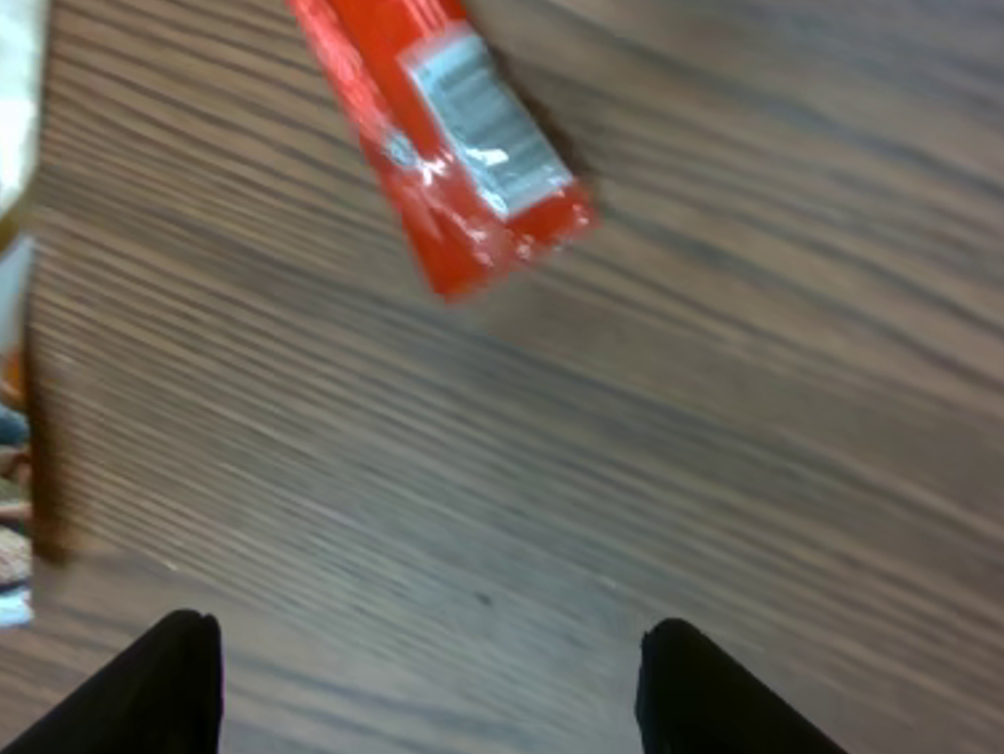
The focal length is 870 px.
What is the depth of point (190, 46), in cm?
18.7
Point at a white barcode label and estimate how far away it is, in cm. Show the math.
Location: (502, 145)
Edge pixels: (428, 39), (536, 201)
Span in pixels = sqrt((536 - 428)^2 + (201 - 39)^2) = 195 px
Actual span ≈ 3.8 cm
Depth = focal length * actual span / span in pixels = 870 * 3.8 / 195 = 17.0 cm
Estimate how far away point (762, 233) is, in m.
0.167
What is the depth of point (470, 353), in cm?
18.8
